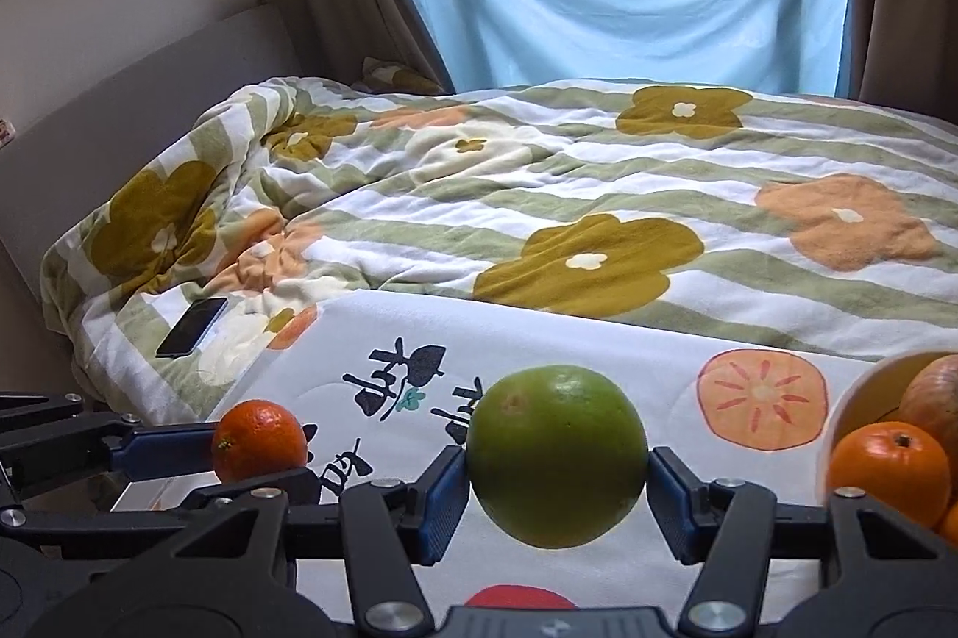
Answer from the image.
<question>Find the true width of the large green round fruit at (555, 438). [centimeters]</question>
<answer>I'd say 4.3 centimeters.</answer>
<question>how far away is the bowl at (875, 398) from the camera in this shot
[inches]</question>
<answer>About 10.4 inches from the camera.</answer>
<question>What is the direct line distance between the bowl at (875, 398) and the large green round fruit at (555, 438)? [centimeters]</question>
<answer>Approximately 22.7 centimeters.</answer>
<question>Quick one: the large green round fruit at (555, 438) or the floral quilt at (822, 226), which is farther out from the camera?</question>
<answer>I'd go with the floral quilt.</answer>
